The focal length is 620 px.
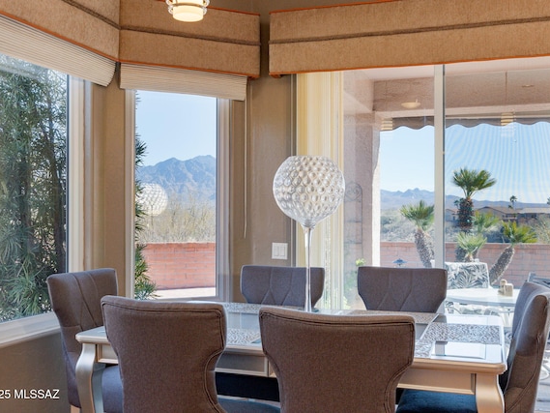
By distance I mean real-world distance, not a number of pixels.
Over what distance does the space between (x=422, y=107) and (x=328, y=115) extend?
0.58 m

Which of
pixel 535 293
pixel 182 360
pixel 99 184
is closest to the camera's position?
pixel 182 360

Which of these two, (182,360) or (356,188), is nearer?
(182,360)

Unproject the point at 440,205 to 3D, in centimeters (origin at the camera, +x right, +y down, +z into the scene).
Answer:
(98, -1, 364)

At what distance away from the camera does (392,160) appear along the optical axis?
149 inches

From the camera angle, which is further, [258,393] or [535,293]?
[258,393]

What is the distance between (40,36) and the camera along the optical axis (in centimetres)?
300

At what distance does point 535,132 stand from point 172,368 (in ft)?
8.31

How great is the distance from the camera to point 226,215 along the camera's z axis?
3976 millimetres

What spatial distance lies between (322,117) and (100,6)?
4.71 feet

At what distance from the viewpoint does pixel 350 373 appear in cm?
171

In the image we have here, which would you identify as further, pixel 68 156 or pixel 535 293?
pixel 68 156

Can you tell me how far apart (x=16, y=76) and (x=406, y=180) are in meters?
2.23

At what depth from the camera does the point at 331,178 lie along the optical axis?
2.39m

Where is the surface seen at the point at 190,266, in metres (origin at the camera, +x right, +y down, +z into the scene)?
(-0.53, 0.38, 3.91)

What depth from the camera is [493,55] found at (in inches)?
133

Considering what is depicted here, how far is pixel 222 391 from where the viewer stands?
302 centimetres

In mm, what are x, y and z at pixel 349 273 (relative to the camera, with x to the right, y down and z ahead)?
(467, 418, 3870)

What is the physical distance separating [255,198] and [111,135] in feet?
3.19

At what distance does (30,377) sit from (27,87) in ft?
4.69

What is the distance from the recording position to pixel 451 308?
3.62 meters

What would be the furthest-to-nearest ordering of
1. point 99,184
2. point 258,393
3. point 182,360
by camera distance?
point 99,184 > point 258,393 > point 182,360

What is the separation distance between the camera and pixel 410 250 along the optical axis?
3.75 meters
